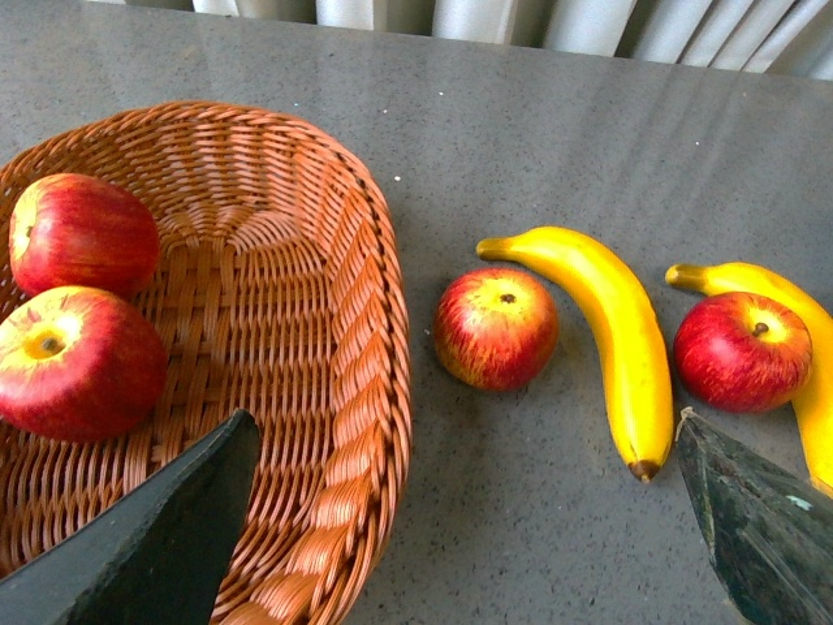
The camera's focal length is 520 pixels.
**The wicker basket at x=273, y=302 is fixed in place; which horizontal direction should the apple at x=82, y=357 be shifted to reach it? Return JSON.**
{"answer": "right"}

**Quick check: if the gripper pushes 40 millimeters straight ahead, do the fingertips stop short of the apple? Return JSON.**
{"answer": true}

